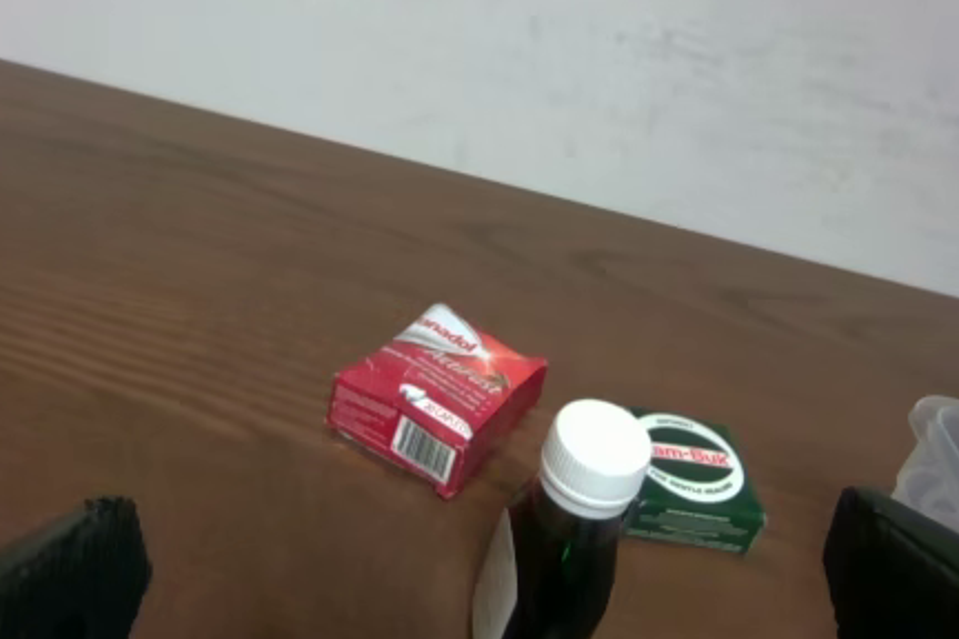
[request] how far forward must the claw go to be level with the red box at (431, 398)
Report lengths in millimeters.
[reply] 191 mm forward.
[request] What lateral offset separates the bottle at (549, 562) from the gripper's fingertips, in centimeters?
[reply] About 2.4 cm to the right, I think.
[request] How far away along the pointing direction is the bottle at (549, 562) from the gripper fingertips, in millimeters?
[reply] 84 mm along the approach axis.
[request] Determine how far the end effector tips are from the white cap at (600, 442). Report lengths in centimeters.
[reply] About 11.6 cm straight-line.
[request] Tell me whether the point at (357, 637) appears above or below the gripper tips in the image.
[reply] In the image, the point at (357, 637) is below the gripper tips.
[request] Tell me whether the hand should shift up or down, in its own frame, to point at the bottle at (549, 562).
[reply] To aim directly at the bottle at (549, 562), the end effector must shift, in its own frame, down.
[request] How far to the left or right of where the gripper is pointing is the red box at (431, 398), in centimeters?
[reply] Close to 1.7 cm to the left.
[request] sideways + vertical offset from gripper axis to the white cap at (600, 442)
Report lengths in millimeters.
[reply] The gripper should go 37 mm to the right and 60 mm down.
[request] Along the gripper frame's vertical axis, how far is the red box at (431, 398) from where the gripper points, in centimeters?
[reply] The up/down offset of the red box at (431, 398) from the tool axis, in the gripper frame, is 11.6 cm down.
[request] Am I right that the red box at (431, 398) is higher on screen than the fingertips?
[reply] Yes.
